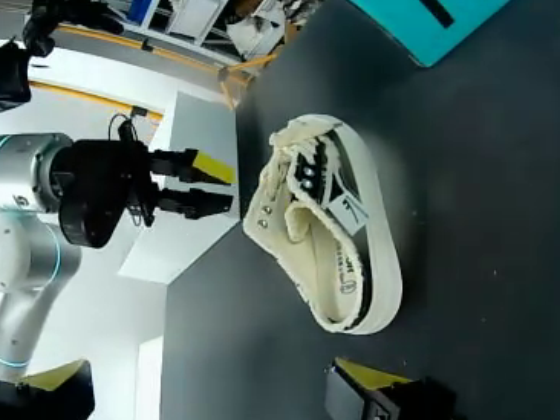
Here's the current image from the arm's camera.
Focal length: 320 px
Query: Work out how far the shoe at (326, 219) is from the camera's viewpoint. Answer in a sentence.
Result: The camera sees the shoe at (326, 219) at a depth of 24.4 centimeters.
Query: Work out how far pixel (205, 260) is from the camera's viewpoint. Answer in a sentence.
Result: The camera sees pixel (205, 260) at a depth of 63.3 centimeters.
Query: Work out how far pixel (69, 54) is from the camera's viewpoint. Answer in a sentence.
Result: The camera sees pixel (69, 54) at a depth of 173.9 centimeters.
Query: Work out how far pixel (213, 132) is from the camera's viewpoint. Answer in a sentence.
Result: The camera sees pixel (213, 132) at a depth of 63.0 centimeters.
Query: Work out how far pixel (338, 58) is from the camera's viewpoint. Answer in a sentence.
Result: The camera sees pixel (338, 58) at a depth of 42.8 centimeters.
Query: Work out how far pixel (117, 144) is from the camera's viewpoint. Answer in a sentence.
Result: The camera sees pixel (117, 144) at a depth of 28.4 centimeters.
